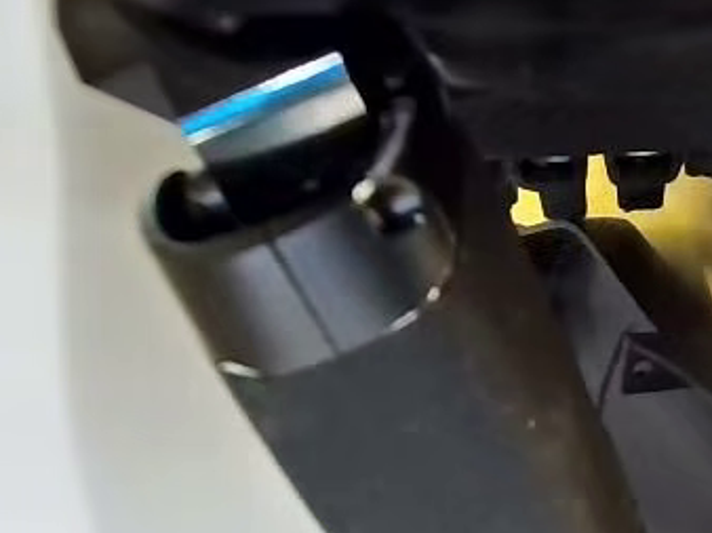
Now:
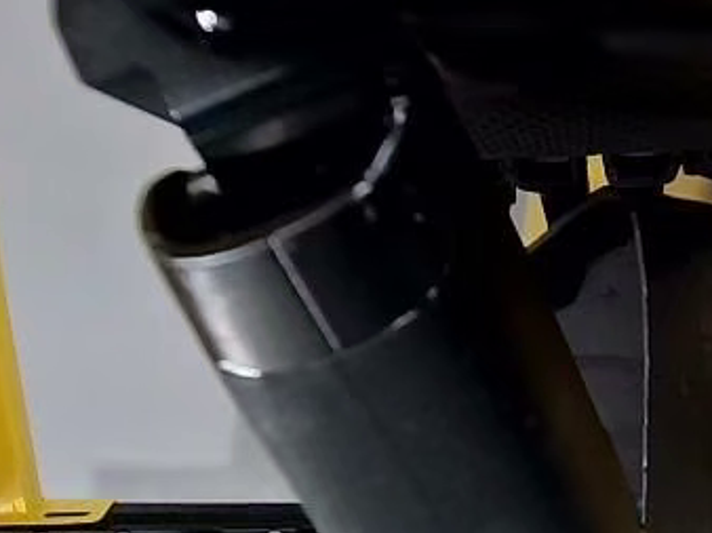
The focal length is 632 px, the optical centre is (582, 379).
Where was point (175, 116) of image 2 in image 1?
on the gripper
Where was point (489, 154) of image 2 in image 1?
on the gripper
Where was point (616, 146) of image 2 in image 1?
on the gripper
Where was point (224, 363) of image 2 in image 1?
on the gripper
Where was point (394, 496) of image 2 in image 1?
on the gripper
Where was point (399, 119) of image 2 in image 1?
on the gripper
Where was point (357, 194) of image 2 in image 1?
on the gripper
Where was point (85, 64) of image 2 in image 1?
on the gripper
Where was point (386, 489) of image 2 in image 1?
on the gripper
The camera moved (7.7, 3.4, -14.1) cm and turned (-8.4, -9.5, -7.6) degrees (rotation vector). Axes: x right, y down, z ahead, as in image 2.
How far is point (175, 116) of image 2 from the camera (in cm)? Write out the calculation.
In image 1: it moves with the camera, so can't triangulate
Estimated depth ≈ 4.9 cm
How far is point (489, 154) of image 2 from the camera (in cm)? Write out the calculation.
In image 1: it moves with the camera, so can't triangulate
Estimated depth ≈ 7.0 cm
